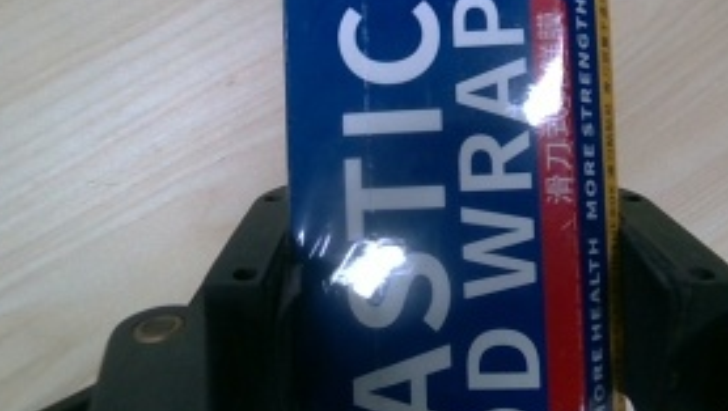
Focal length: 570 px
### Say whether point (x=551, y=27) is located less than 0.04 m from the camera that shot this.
No.

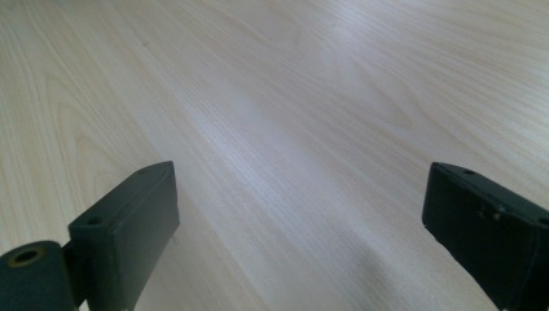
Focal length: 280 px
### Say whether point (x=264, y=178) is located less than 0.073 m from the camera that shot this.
No.

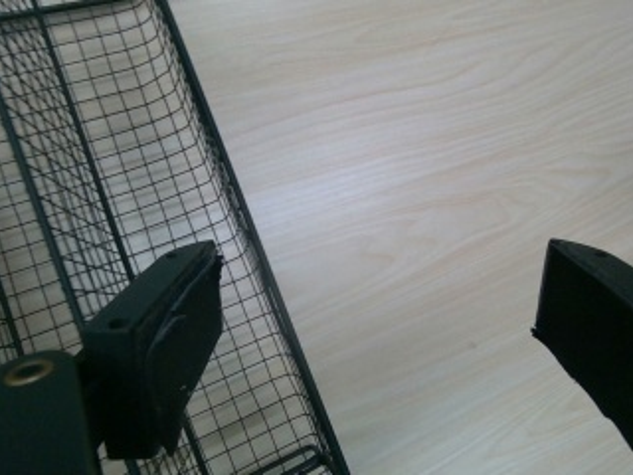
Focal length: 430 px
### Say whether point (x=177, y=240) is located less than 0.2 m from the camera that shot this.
No.

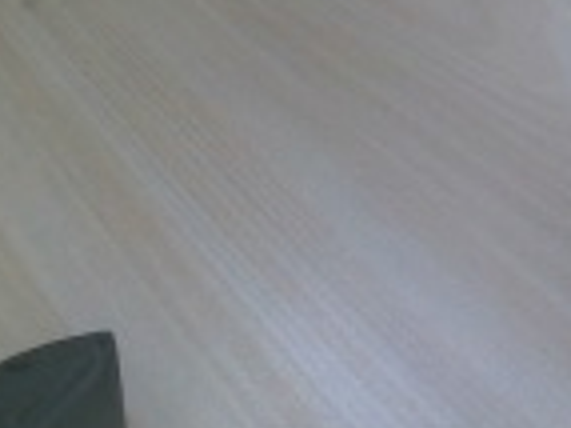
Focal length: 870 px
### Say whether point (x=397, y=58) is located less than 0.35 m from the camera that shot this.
Yes.

